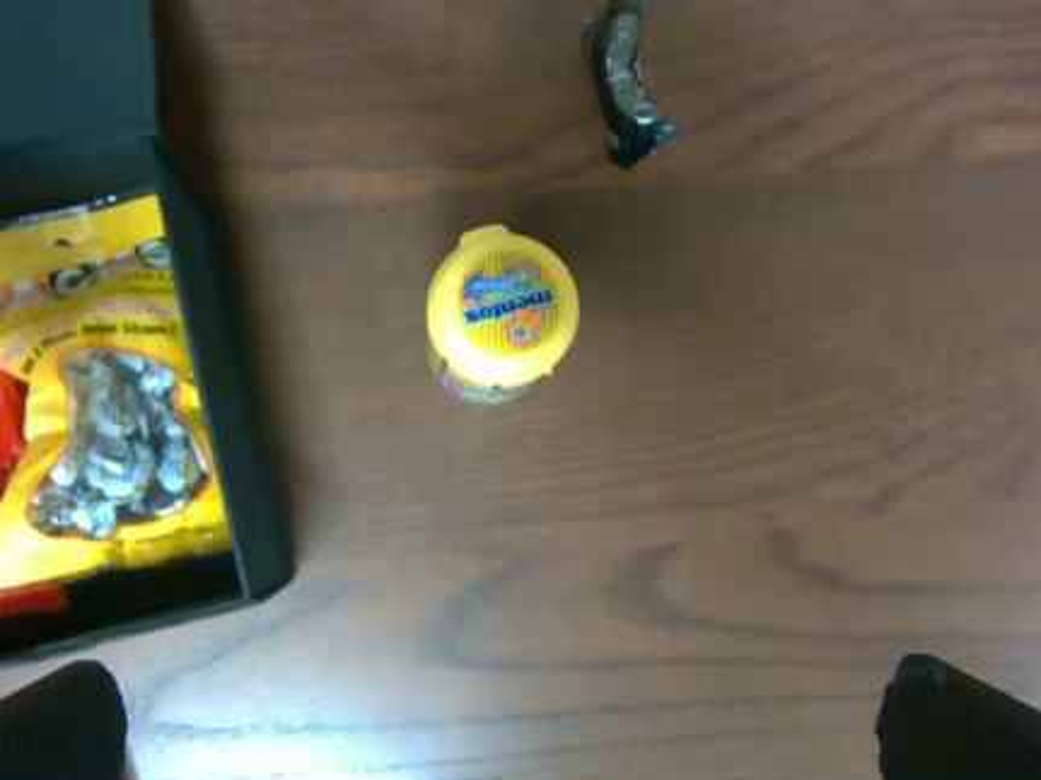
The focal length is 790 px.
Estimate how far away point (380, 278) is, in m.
0.38
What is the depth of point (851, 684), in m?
0.38
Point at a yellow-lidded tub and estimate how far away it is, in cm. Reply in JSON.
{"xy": [506, 290], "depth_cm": 28.5}
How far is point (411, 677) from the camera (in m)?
0.36
